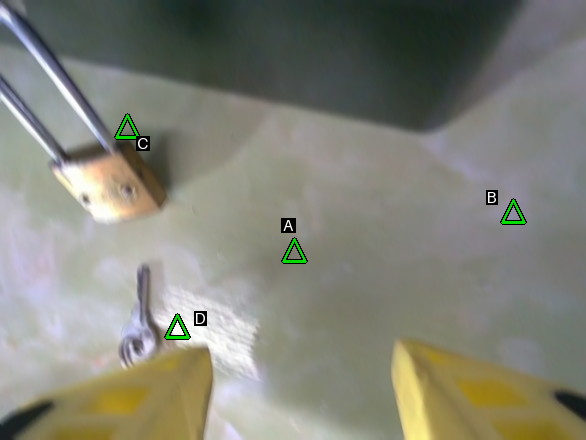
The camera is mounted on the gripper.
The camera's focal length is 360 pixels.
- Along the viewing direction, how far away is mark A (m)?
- 0.122 metres
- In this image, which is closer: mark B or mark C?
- mark B
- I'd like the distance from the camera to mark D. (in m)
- 0.132 metres
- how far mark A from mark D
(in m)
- 0.053 metres
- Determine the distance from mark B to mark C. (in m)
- 0.139 metres
